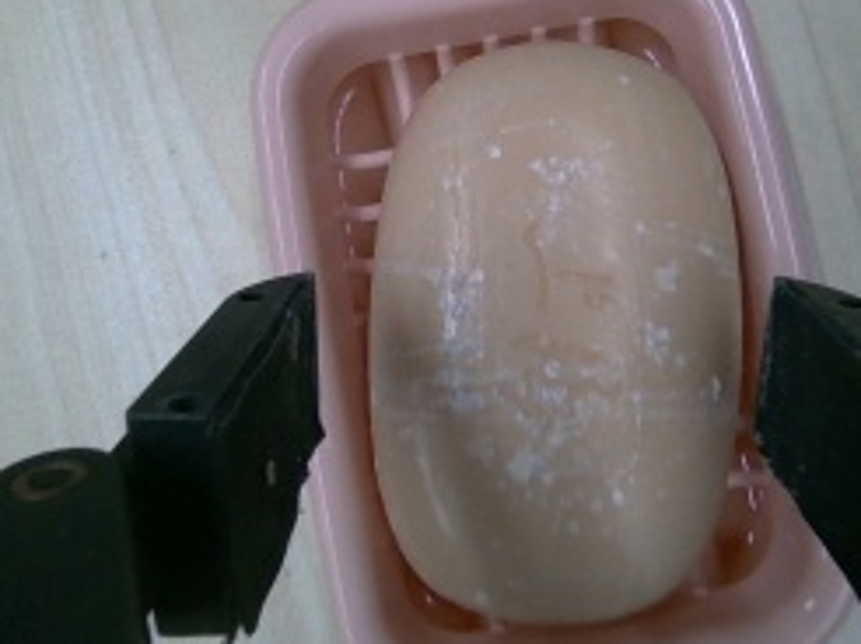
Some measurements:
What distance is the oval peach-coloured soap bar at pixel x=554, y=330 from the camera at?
4.3 in
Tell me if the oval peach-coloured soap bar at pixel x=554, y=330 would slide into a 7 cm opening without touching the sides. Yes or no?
Yes
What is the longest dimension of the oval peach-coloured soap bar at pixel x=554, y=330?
3.5 in
